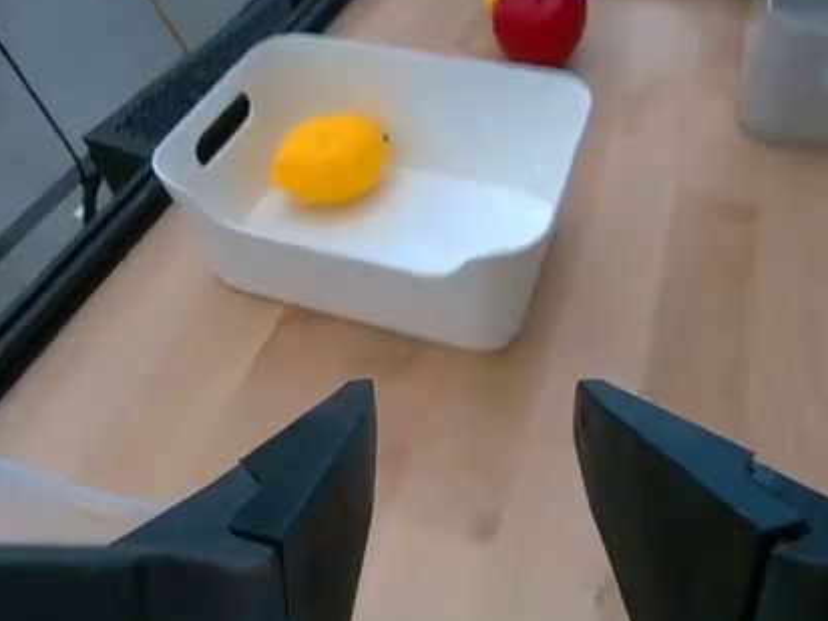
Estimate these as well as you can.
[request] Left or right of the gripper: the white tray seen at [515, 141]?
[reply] Right, no doubt.
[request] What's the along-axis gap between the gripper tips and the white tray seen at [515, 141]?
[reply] Approximately 289 millimetres.
